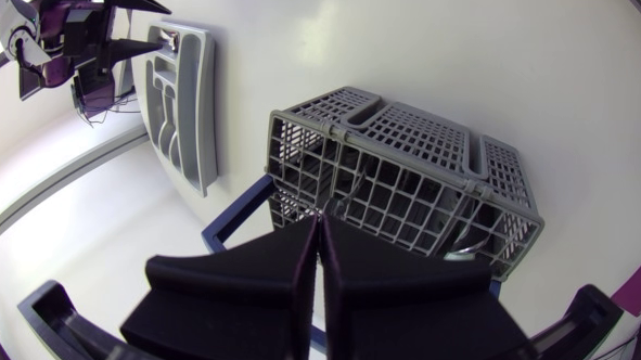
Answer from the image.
- What's the range from the camera to the spot at (371, 5)? Measure in m. Format: JSON
- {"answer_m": 0.202}
- Please identify which of the spot at (162, 34) and the spot at (371, 92) is nearest the camera. Format: JSON
- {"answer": "spot at (371, 92)"}
- What's the depth of the spot at (270, 95) in this frame? Measure in m. Format: JSON
- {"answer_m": 0.337}
- Of the spot at (427, 89) and the spot at (461, 143), which sits deeper in the scene? Format: JSON
- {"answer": "spot at (427, 89)"}
- Distance of the spot at (385, 121) from the lens? Measure in m. Format: JSON
- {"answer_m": 0.194}
- How far is it from the spot at (371, 5) over to the spot at (371, 92)? Measure in m. Format: JSON
- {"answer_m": 0.097}
- How much distance lies between the spot at (270, 95) and the spot at (162, 34), point to point? Measure in m. Format: JSON
- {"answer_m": 0.378}
